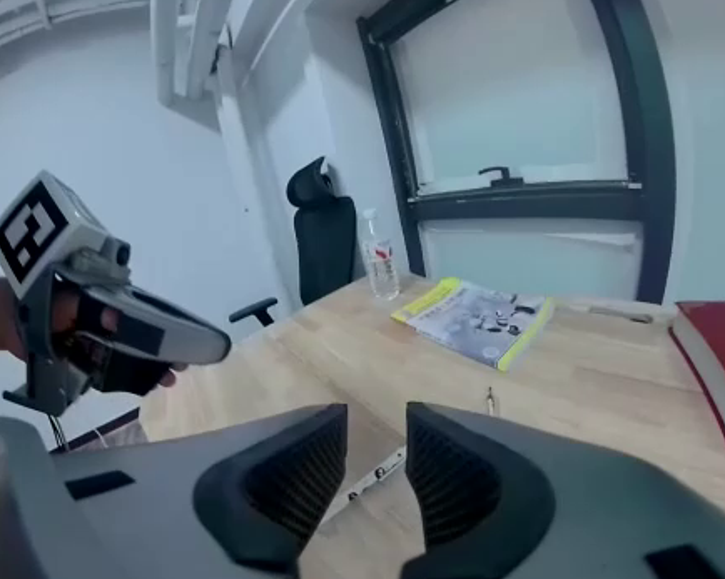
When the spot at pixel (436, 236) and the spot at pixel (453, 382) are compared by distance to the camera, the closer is the spot at pixel (453, 382).
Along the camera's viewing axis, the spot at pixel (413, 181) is 1.033 meters out.
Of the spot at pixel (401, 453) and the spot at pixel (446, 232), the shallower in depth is the spot at pixel (401, 453).
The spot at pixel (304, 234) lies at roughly 1.170 meters from the camera.
